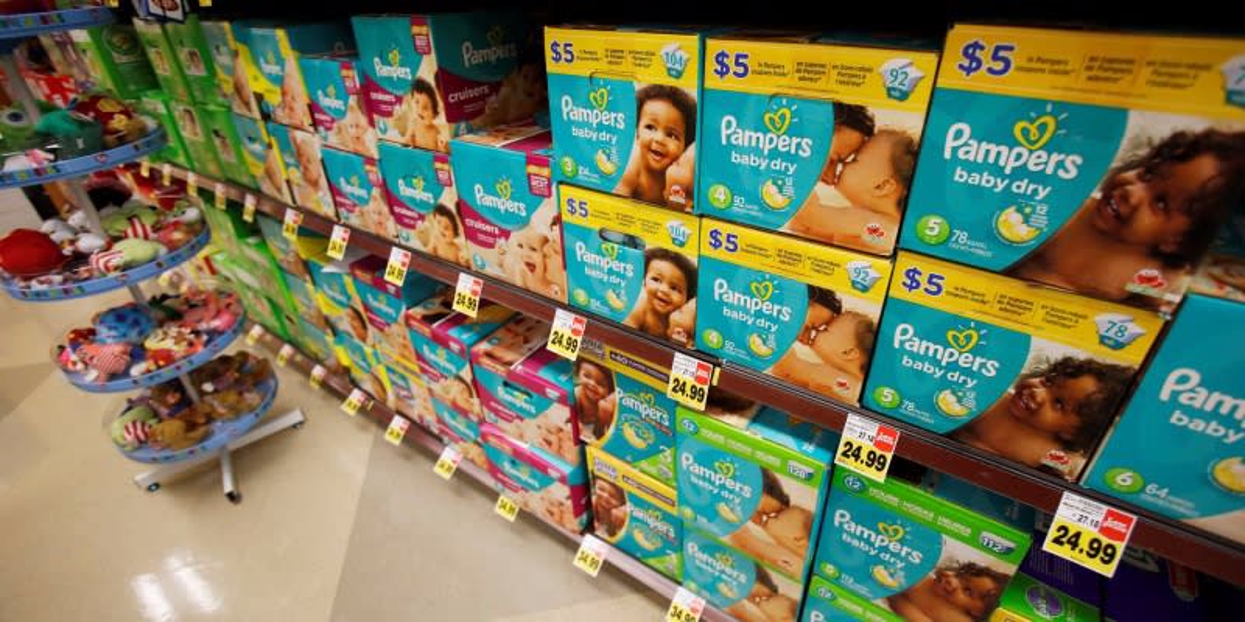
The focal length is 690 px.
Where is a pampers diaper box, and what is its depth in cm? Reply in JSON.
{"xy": [1004, 363], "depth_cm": 94.4}
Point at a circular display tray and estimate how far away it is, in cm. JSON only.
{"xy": [164, 370], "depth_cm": 201.5}
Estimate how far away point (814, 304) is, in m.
1.08
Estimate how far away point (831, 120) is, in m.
0.94
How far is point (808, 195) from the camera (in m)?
1.00
